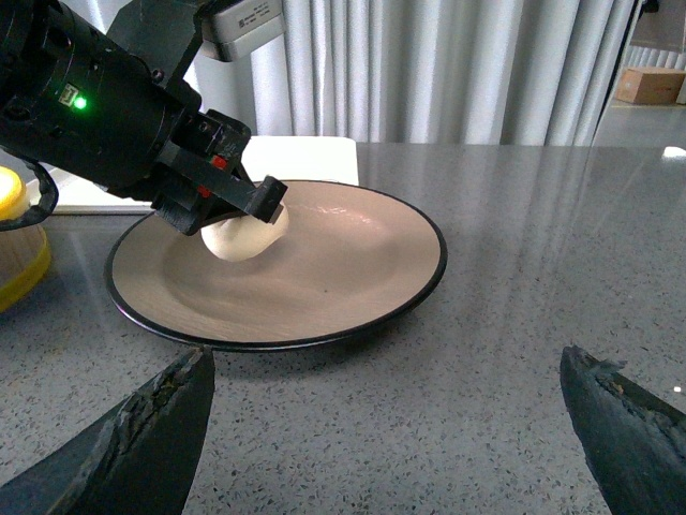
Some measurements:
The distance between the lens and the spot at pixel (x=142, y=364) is 26.2 cm.
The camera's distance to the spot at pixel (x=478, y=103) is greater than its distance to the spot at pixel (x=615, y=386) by 60.8 cm.
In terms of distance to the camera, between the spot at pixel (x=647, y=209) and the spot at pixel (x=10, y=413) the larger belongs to the spot at pixel (x=647, y=209).
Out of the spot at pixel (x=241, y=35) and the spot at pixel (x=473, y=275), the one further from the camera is the spot at pixel (x=473, y=275).
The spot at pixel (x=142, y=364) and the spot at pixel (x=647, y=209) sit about 52.4 cm from each other.
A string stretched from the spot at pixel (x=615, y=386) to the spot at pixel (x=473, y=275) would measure 27.6 cm.
